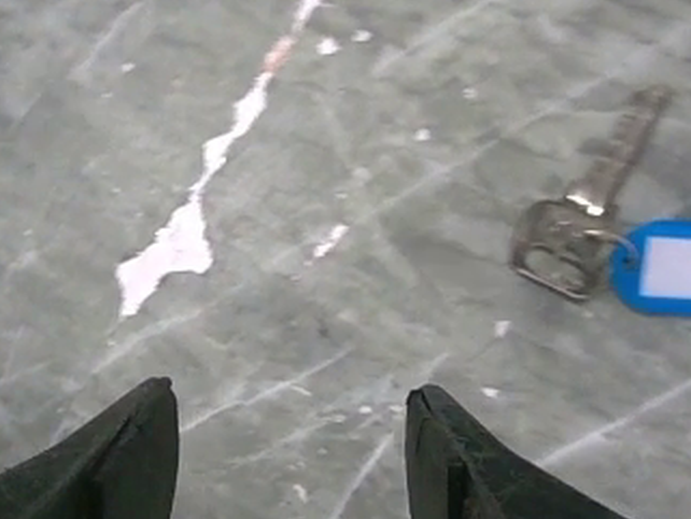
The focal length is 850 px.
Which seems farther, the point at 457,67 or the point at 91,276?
the point at 91,276

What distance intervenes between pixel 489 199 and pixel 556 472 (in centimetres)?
7.5

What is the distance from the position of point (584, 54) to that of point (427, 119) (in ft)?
0.126

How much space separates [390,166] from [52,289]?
0.335 ft

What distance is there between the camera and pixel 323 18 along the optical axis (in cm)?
20.4

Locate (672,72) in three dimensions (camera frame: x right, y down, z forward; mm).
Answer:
(73, -42, 193)

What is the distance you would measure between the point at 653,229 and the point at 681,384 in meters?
0.041

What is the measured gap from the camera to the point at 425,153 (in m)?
0.208

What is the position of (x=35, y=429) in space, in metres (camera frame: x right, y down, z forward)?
(-0.093, 0.051, 0.249)

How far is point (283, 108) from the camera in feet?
0.694

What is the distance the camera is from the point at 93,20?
21.5cm

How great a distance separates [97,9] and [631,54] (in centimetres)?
13.0

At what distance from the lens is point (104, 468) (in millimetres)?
106

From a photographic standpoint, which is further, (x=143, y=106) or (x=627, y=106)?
(x=143, y=106)

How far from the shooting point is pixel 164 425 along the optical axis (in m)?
0.139

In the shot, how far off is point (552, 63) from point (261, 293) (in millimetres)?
92

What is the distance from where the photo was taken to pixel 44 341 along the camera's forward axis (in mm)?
241

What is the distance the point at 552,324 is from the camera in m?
0.212

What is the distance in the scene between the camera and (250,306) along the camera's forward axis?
22.6cm

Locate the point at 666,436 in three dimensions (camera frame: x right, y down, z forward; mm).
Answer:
(81, 45, 213)

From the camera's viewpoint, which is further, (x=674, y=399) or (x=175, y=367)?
(x=175, y=367)
